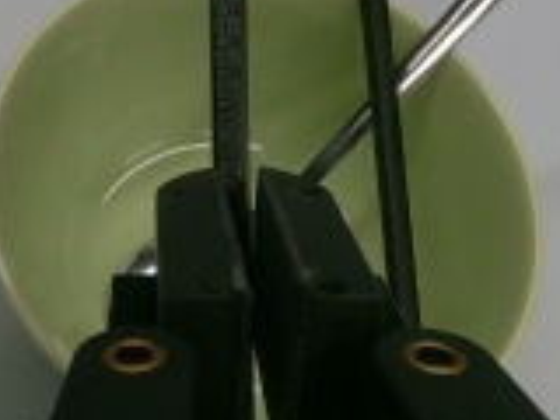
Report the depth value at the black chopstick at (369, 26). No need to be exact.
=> 18 cm
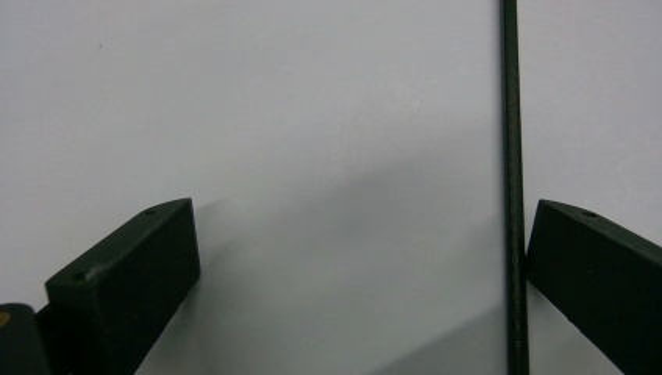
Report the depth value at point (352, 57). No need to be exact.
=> 13 cm
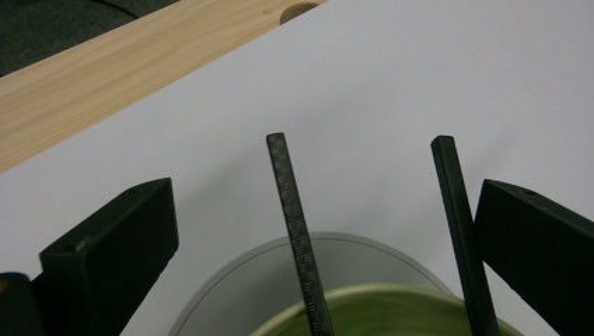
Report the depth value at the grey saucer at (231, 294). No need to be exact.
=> 15 cm
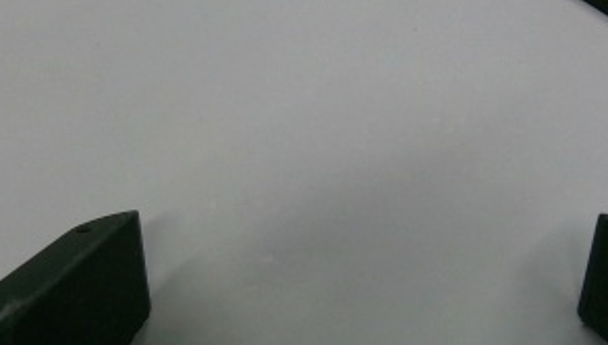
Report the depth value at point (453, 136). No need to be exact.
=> 12 cm
